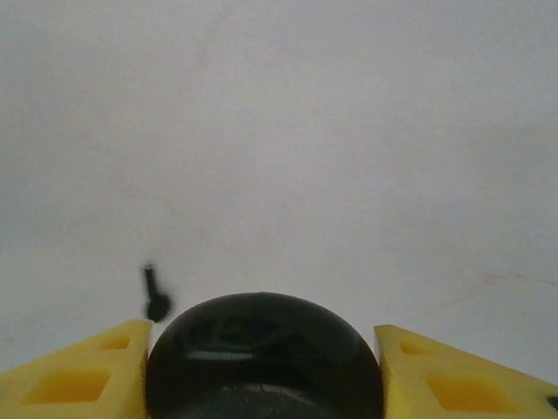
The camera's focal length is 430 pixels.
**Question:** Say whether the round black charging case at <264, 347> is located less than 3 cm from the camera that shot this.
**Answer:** No.

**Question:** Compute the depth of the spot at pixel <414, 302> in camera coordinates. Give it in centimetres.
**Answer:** 18.2 cm.

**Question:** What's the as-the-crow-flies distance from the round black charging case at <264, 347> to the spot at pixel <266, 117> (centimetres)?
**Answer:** 14.4 cm.

